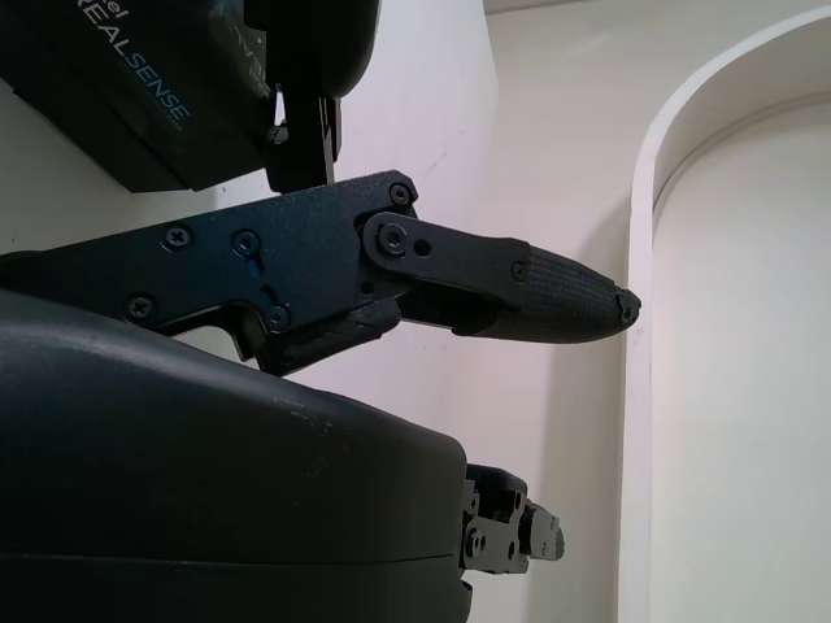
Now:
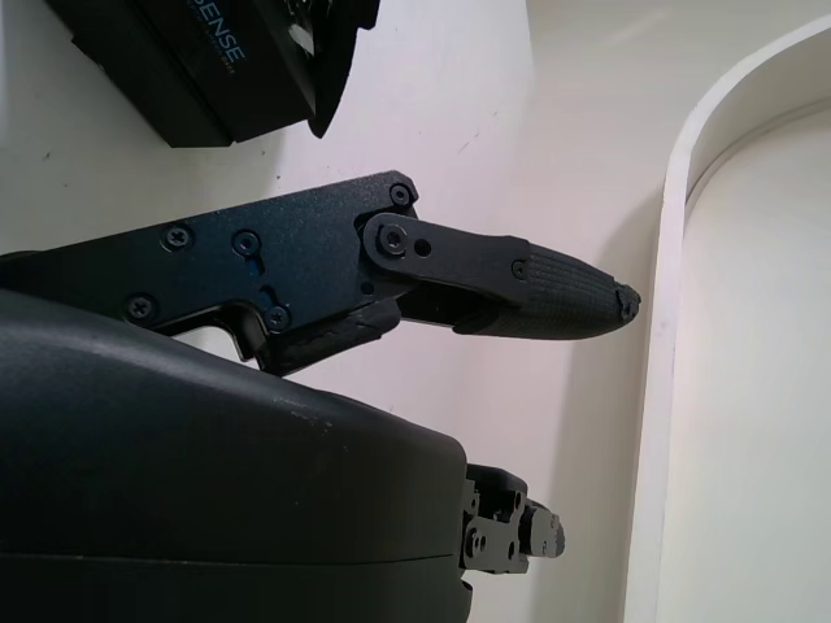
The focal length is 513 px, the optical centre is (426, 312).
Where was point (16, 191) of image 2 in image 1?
out of view
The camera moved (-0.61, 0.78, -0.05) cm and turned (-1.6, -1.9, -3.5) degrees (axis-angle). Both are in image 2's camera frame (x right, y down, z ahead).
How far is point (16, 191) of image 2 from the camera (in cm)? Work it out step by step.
In image 1: out of view, so can't triangulate
Estimated depth: about 18.9 cm
